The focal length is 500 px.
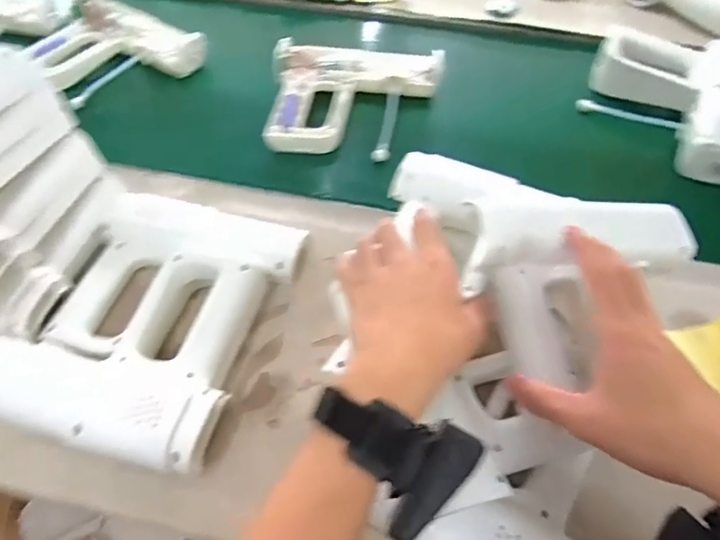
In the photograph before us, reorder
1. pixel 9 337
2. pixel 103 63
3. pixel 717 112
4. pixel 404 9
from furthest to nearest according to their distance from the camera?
pixel 404 9 → pixel 103 63 → pixel 717 112 → pixel 9 337

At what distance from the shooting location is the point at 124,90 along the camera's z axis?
68.0 cm

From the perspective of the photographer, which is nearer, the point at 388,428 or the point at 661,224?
the point at 388,428

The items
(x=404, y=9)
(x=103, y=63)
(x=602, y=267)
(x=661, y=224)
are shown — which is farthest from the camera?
(x=404, y=9)

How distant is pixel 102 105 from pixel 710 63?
31.49 inches

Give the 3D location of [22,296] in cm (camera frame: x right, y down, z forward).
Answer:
(-28.8, 2.2, 41.0)

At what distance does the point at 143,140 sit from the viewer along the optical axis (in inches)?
27.93

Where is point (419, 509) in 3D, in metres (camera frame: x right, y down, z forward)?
(0.032, 0.134, 0.285)

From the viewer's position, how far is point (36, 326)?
0.421m

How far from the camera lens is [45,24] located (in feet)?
2.378

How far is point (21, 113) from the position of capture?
38.6 centimetres

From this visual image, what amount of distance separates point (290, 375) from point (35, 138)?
0.293 meters

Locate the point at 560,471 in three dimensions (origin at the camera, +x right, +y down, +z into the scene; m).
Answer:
(0.150, 0.152, 0.392)

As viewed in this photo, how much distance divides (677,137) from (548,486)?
47.8 cm

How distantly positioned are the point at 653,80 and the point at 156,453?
724 mm

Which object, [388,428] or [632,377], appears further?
[632,377]

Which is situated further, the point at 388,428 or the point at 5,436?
the point at 5,436

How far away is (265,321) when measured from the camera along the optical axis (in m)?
0.465

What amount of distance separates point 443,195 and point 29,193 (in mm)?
353

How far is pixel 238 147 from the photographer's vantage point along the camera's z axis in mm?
765

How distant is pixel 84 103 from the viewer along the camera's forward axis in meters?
0.647

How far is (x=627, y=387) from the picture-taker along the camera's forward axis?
0.978 feet

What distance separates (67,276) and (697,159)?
67.9 centimetres
